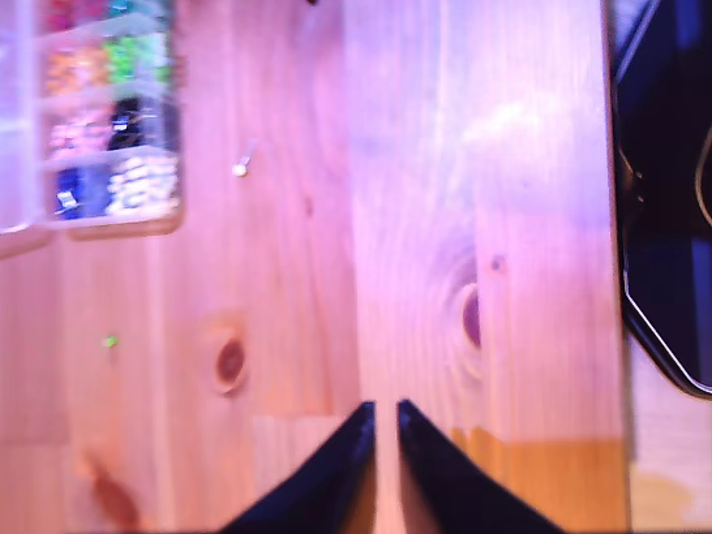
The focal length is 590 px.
Euclidean distance the spot at x=484, y=29 to the spot at x=343, y=143 (centimeters) ... 6.0
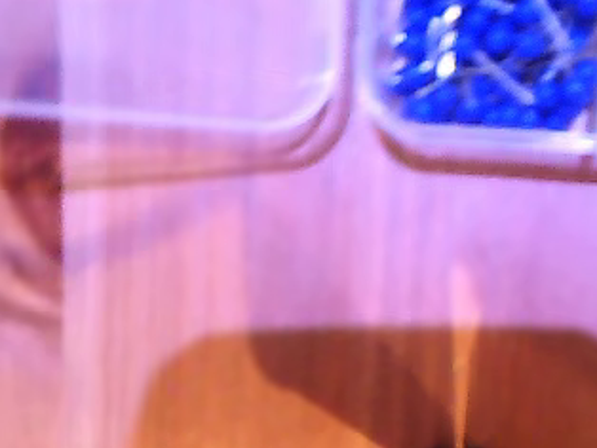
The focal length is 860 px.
Euclidean distance the spot at x=44, y=314 to the spot at x=493, y=12 (centimeters) ... 8.5
